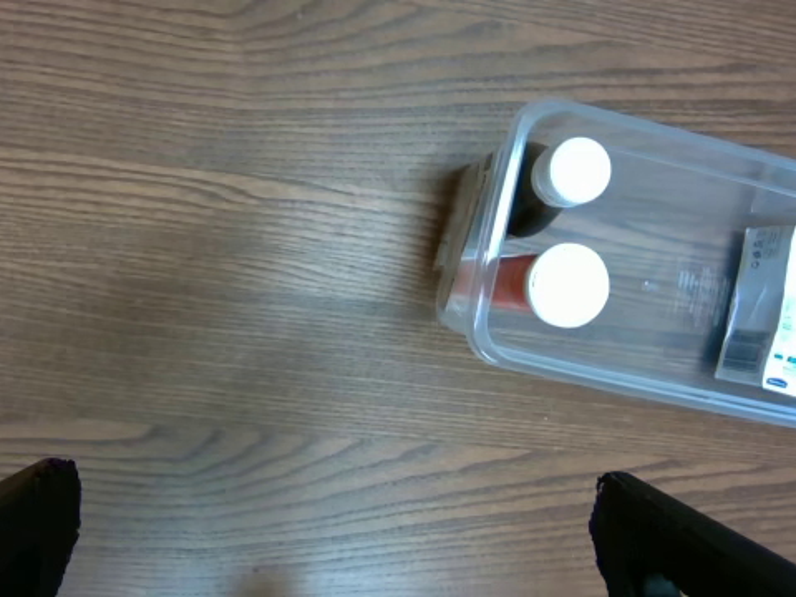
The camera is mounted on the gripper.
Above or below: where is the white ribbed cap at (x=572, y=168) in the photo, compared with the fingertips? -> Above
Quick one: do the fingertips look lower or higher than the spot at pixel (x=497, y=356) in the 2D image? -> Lower
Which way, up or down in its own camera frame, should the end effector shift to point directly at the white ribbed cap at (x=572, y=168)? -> Up
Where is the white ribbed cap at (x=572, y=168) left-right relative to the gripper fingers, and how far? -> 4.2 inches to the right
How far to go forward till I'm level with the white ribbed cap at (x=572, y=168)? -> ~6.7 inches
